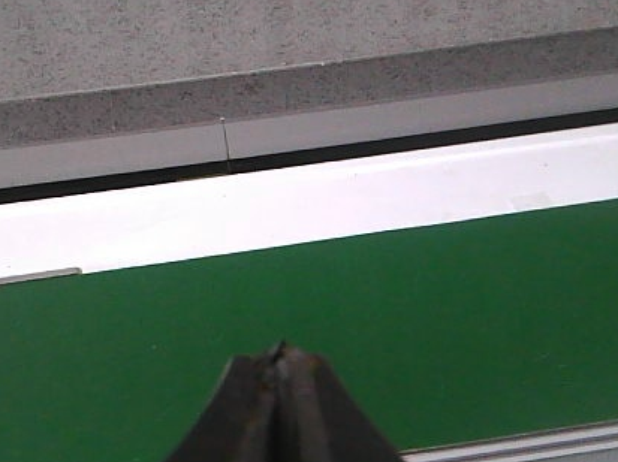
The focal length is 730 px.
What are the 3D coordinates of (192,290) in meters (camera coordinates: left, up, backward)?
(0.067, -0.035, -0.420)

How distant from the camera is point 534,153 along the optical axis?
611mm

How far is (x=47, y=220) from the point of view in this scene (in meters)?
0.576

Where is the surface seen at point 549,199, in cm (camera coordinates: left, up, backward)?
(-18.2, 2.4, -56.8)

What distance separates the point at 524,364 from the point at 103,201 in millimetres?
361

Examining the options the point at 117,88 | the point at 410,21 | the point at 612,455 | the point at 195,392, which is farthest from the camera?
the point at 410,21

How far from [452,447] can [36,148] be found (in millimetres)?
396

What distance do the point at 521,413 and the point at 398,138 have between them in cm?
31.9

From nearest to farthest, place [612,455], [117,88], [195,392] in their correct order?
[195,392] < [612,455] < [117,88]

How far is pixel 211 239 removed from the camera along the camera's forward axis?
0.551 meters

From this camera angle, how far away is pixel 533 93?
61.1 cm

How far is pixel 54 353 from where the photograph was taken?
0.391 m

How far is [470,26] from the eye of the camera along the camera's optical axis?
0.578 metres

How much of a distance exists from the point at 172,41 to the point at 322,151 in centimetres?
15.1

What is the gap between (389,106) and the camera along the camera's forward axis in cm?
59.6

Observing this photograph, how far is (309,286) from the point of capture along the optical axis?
0.420 meters

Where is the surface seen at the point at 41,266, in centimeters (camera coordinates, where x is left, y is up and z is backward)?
(19.8, -2.7, -53.6)

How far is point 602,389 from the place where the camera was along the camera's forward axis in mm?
361

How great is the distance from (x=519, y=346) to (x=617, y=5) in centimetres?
33.9

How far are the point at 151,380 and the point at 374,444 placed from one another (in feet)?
1.007

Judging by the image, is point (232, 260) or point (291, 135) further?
point (291, 135)

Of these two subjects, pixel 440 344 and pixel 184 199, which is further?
pixel 184 199

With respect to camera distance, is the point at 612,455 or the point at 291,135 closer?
the point at 612,455
